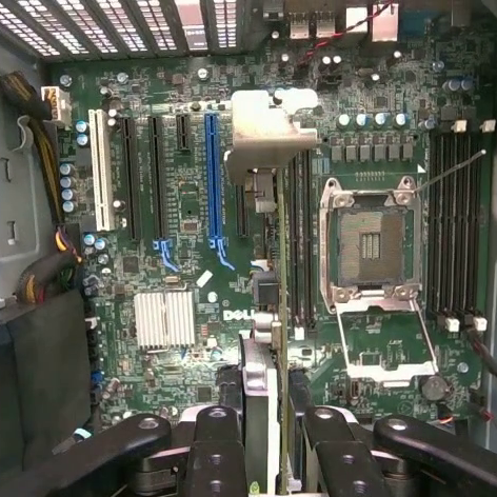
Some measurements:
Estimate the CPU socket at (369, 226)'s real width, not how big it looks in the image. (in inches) Around 3.0 inches.
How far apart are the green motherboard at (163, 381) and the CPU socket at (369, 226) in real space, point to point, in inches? Around 7.8 inches.
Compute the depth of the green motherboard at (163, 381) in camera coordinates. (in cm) Around 32.6 centimetres.
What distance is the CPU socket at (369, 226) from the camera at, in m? Around 0.309 metres.
